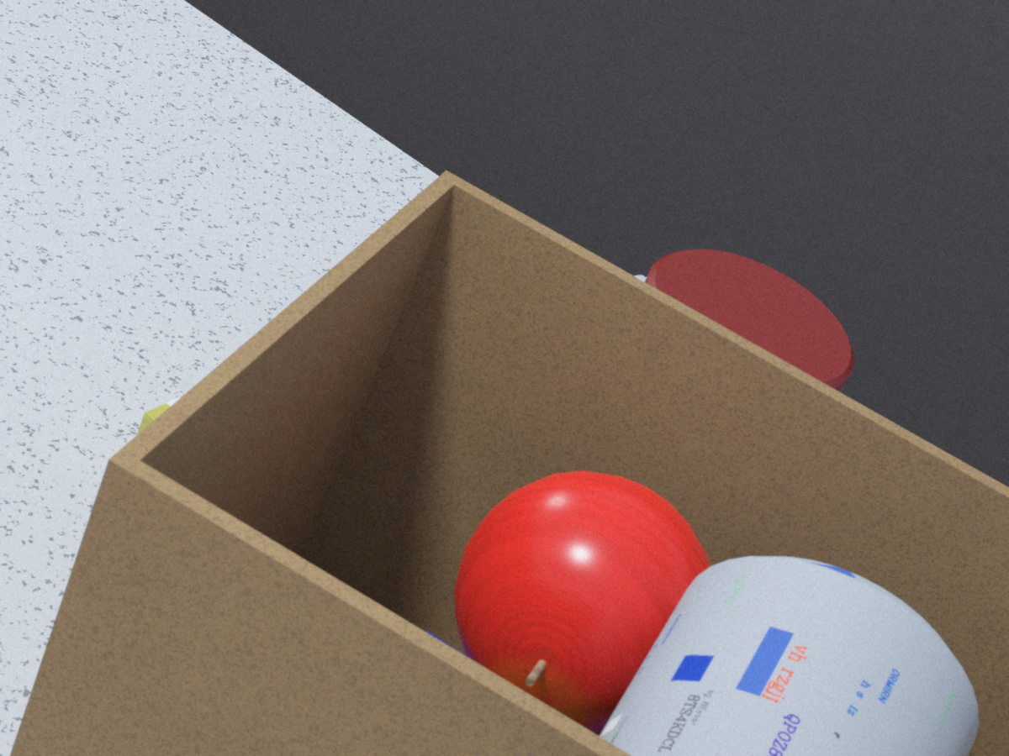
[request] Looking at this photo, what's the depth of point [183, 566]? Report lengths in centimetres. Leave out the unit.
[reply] 50.7
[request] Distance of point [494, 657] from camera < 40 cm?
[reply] Nope.
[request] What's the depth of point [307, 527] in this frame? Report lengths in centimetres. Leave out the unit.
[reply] 73.5
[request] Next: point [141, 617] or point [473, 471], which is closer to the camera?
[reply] point [141, 617]
